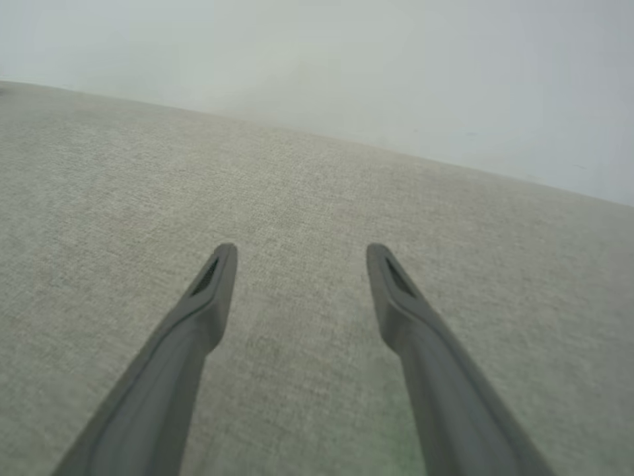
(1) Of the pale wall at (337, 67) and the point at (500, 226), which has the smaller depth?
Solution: The point at (500, 226).
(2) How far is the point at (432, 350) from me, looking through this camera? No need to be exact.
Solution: 7 centimetres.
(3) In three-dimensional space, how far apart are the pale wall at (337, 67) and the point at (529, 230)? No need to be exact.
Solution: 35 centimetres.
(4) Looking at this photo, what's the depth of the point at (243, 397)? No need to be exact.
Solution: 10 centimetres.
